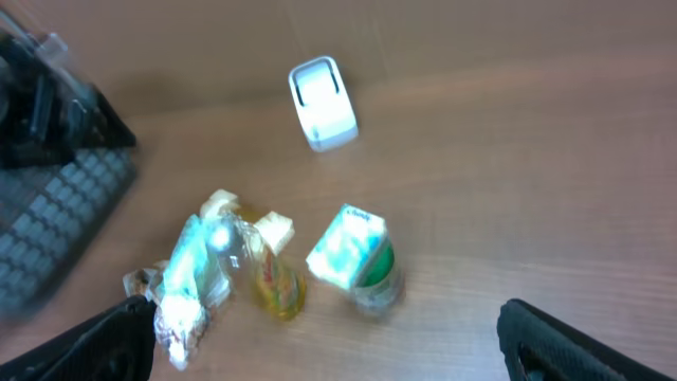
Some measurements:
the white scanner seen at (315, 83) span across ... 3 inches.
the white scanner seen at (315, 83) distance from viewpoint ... 23 inches.
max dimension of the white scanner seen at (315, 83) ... 6 inches.
